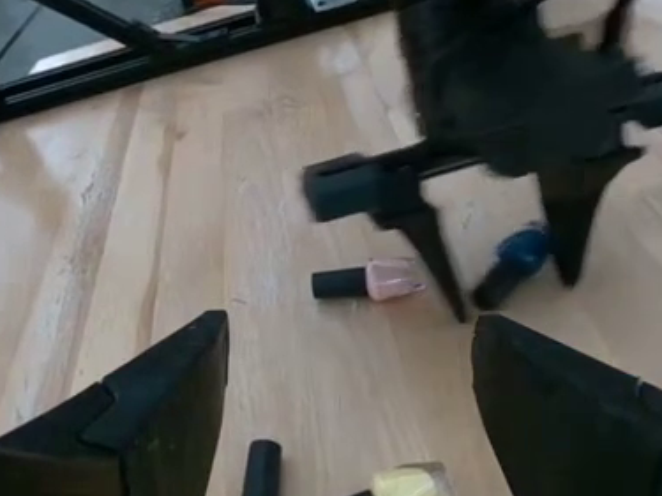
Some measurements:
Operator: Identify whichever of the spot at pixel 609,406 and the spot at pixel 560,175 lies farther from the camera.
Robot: The spot at pixel 560,175.
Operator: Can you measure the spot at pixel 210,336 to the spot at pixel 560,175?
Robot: 22.5 cm.
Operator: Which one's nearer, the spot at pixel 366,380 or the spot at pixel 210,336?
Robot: The spot at pixel 210,336.
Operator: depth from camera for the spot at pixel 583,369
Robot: 8.1 cm.
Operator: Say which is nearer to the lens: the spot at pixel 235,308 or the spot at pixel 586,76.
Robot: The spot at pixel 586,76.
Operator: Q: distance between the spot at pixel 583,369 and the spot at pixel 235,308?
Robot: 27.7 cm.
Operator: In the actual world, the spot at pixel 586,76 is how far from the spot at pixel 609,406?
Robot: 17.1 cm.
